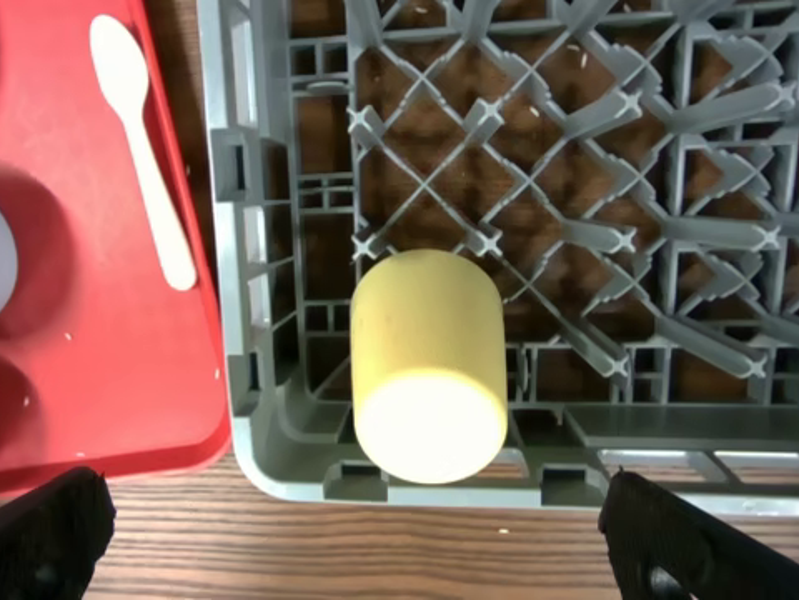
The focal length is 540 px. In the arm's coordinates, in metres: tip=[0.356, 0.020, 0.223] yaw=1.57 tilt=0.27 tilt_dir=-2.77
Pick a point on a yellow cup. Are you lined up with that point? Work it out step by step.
Yellow cup: at (426, 307)
Going straight down, the gripper lands at: (383, 342)
Gap right in the picture ≈ 0.016 m
Gap up in the picture ≈ 0.012 m
Picture right, in the arm's axes = (cos(yaw), sin(yaw)) = (cos(1.57), sin(1.57)) = (0.001, 1.000)
Picture up, in the arm's axes = (-sin(yaw), cos(yaw)) = (-1.000, 0.001)
Move = gap right · picture right + gap up · picture up = 0.016 · (0.001, 1.000) + 0.012 · (-1.000, 0.001) = (-0.012, 0.016) m
Target = tip + move = (0.356, 0.020) + (-0.012, 0.016) = (0.344, 0.036) m
Distance to move = √((-0.012)² + 0.016²) = 0.02000 m
Lined up (within 0.02 m)? 0.02000 ≥ 0.02, so no
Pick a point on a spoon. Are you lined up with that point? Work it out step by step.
Spoon: at (119, 59)
Going straight down, the gripper lands at: (383, 342)
Gap right in the picture ≈ -0.159 m
Gap up in the picture ≈ 0.132 m
Picture right, in the arm's axes = (cos(yaw), sin(yaw)) = (cos(1.57), sin(1.57)) = (0.001, 1.000)
Picture up, in the arm's axes = (-sin(yaw), cos(yaw)) = (-1.000, 0.001)
Move = gap right · picture right + gap up · picture up = -0.159 · (0.001, 1.000) + 0.132 · (-1.000, 0.001) = (-0.132, -0.159) m
Target = tip + move = (0.356, 0.020) + (-0.132, -0.159) = (0.224, -0.139) m
Distance to move = √((-0.132)² + (-0.159)²) = 0.207 m
Lined up (within 0.02 m)? 0.207 ≥ 0.02, so no
